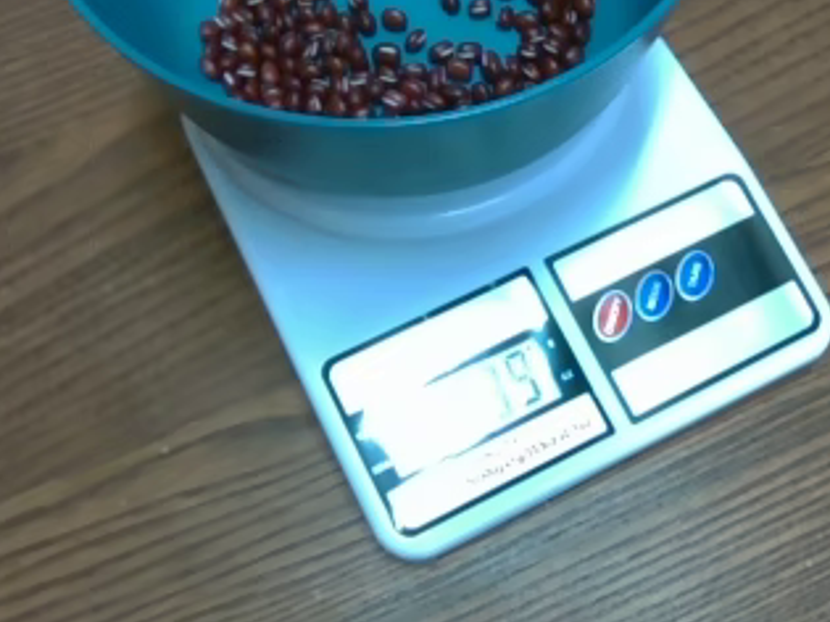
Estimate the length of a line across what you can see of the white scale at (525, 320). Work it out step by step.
Actual span ≈ 15.0 cm
Opposite edges: (289, 350), (725, 131)
Apparent span = √((725 − 289)² + (350 − 131)²) = 488 px
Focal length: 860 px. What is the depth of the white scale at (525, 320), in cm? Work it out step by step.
Distance = focal length × actual span / apparent span = 860 × 15.0 / 488 = 26.4 cm
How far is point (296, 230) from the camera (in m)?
0.256
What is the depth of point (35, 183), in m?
0.285
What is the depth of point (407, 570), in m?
0.249
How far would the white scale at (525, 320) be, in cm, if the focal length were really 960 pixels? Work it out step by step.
Distance = focal length × actual span / apparent span = 960 × 15.0 / 488 = 29.5 cm
